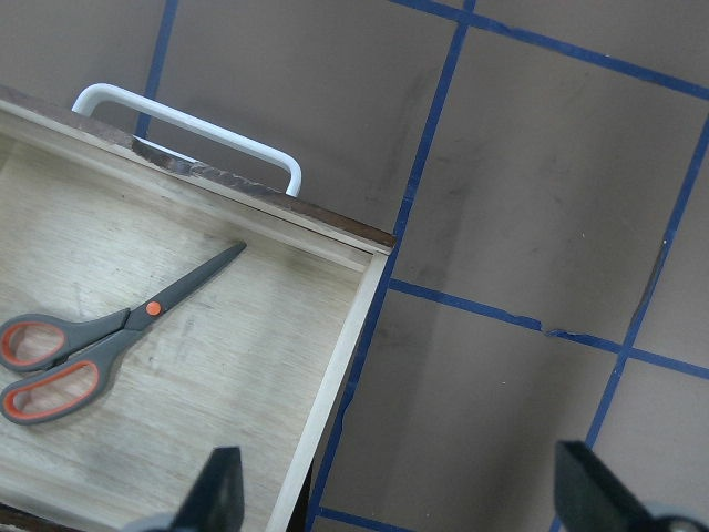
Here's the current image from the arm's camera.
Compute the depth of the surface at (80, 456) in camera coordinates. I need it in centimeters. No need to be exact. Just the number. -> 36
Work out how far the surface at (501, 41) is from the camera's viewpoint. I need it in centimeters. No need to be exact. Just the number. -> 44
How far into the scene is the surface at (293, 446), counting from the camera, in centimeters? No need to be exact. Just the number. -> 38
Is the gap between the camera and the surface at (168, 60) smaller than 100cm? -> yes
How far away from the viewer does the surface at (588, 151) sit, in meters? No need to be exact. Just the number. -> 0.46
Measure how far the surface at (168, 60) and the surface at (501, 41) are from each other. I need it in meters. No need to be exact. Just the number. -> 0.29
